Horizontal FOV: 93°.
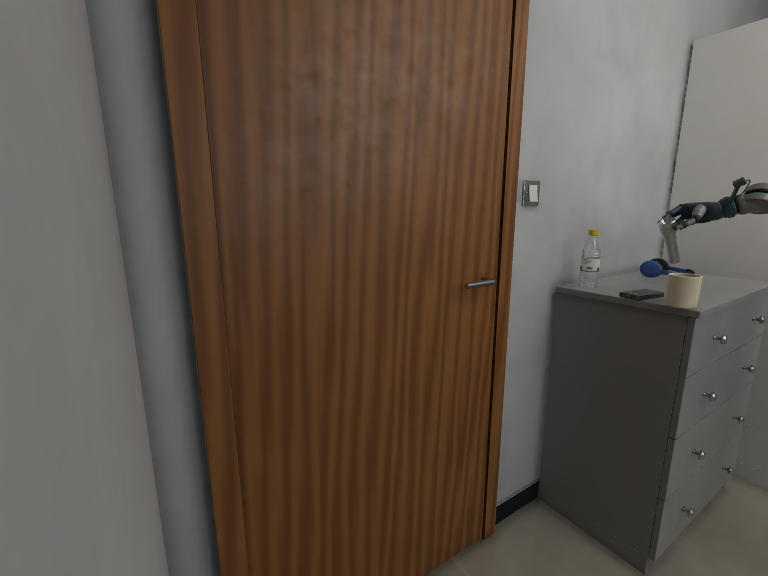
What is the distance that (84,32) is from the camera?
51.7cm

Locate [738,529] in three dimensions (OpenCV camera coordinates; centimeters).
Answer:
(139.9, 95.3, 145.2)

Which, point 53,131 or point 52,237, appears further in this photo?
point 53,131

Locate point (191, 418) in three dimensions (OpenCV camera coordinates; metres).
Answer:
(-0.415, 0.281, 0.792)

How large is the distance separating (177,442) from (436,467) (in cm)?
78.7

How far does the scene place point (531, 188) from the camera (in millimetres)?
1248

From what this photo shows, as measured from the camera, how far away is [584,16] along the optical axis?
4.164 ft

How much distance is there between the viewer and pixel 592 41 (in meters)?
1.31

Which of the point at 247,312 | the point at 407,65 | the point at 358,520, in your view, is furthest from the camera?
the point at 358,520

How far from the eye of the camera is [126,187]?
2.186 ft

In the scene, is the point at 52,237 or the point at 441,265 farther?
the point at 441,265

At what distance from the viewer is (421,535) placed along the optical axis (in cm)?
122.2

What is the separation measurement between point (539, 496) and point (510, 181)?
4.444 feet

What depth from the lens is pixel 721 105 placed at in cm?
163.7

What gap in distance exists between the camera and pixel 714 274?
5.647 feet

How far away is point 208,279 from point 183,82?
358mm

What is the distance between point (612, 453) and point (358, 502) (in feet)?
3.05

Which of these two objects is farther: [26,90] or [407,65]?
[407,65]

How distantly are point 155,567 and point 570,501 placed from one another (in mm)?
1509

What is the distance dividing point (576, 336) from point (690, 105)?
1.31 m

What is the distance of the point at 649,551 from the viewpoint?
1.26 m

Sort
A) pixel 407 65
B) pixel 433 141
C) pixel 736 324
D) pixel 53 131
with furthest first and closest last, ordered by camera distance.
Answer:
pixel 736 324 > pixel 433 141 > pixel 407 65 > pixel 53 131

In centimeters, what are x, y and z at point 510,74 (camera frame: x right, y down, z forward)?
(37.4, -63.1, 108.7)
